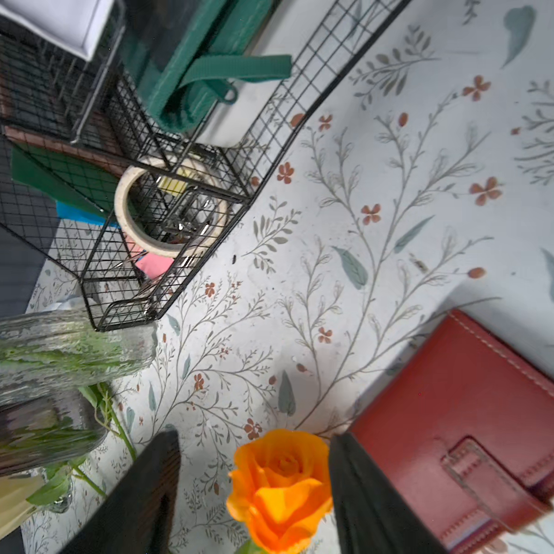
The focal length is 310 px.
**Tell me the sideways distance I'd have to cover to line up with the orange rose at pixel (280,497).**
Right 1.2 cm

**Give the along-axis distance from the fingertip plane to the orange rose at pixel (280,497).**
3.9 cm

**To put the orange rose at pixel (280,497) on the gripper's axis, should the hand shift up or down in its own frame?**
Down

